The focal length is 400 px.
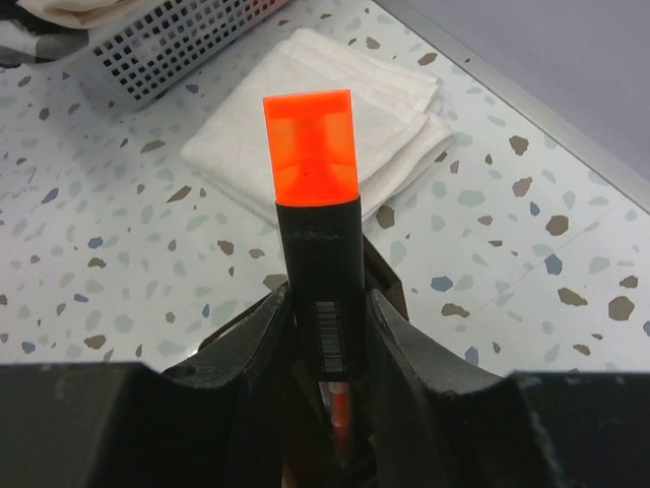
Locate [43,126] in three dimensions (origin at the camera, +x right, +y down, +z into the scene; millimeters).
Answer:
(-331, -141, 451)

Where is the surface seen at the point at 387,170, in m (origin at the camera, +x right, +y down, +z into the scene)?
(0.042, -0.062, 0.309)

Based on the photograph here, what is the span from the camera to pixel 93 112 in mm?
444

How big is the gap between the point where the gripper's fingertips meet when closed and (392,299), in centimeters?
3.1

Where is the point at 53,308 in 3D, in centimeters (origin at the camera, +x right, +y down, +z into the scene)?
(-25.0, 5.2, 35.3)

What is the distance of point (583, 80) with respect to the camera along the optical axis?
314 millimetres

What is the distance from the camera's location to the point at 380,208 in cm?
33.3

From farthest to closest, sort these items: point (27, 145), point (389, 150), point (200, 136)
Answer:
point (27, 145) > point (200, 136) > point (389, 150)

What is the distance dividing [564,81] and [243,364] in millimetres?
366

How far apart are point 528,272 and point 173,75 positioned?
15.47 inches

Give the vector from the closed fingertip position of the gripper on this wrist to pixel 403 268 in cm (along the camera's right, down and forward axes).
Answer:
(5.6, -0.3, 16.0)

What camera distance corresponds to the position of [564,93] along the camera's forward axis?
0.335 m

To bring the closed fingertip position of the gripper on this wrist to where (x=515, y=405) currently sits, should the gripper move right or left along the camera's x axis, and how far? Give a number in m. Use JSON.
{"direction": "right", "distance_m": 0.016}

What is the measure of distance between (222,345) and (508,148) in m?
0.315

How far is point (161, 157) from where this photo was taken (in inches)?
15.73

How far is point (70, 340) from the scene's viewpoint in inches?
13.30

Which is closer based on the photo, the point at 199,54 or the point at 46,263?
the point at 46,263

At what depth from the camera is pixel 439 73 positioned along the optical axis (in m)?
0.377

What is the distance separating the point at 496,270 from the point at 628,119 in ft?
0.514

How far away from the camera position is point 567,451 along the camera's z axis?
30mm

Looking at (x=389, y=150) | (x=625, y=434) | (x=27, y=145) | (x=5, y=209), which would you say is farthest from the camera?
(x=27, y=145)

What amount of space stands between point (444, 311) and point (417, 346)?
0.211 meters

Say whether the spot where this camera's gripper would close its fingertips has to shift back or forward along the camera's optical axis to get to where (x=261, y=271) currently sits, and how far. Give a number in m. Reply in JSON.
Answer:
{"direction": "forward", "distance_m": 0.181}

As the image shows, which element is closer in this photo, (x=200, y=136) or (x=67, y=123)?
(x=200, y=136)

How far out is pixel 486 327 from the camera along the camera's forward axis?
11.08 inches

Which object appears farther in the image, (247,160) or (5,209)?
(5,209)

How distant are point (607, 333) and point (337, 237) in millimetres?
238
